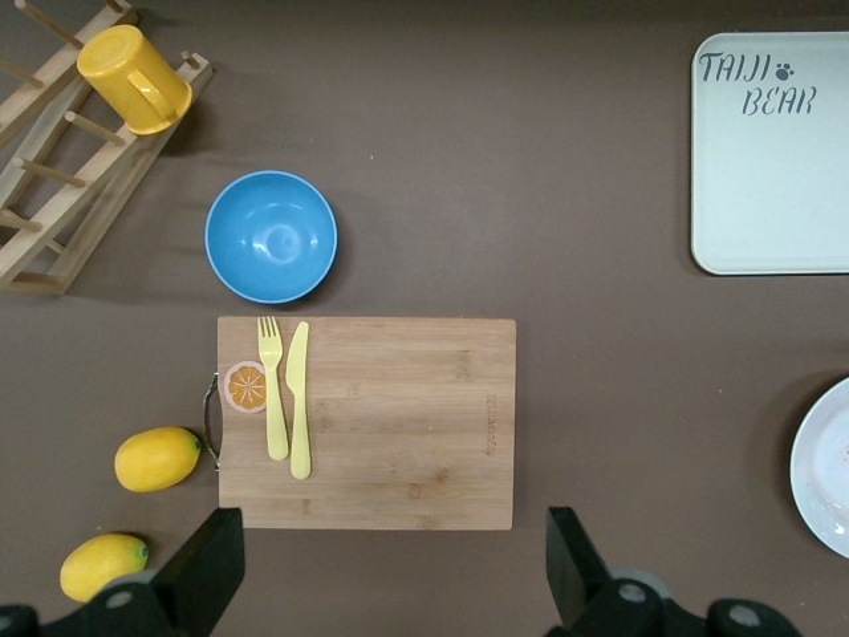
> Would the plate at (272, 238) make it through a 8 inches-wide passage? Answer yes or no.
yes
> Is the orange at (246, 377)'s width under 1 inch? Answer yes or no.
no
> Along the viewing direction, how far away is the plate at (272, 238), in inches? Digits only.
22.1
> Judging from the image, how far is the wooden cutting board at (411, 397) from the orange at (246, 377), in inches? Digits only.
7.2
